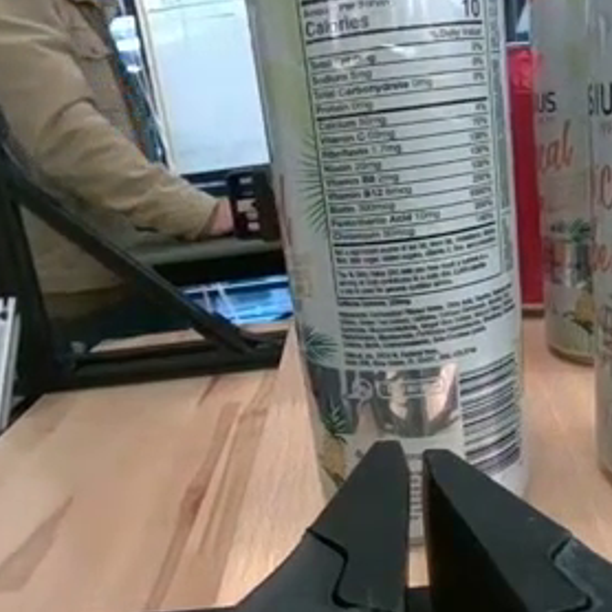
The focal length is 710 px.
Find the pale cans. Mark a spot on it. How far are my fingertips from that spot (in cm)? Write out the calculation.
Where the fingertips would meet: at (431, 470), depth ≈ 10.9 cm
Pale cans: at (401, 216), depth ≈ 14.6 cm
Forward = object depth − fingertip depth = 14.6 − 10.9 = 3.7 cm
Right of the fingertips ≈ -0.2 cm
Down from the fingertips ≈ -4.6 cm
Distance = √(forward² + right² + down²) = √(3.7² + (-0.2)² + (-4.6)²) = 5.9 cm
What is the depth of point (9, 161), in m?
0.698
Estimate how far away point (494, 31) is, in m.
0.148
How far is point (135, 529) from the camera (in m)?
0.480
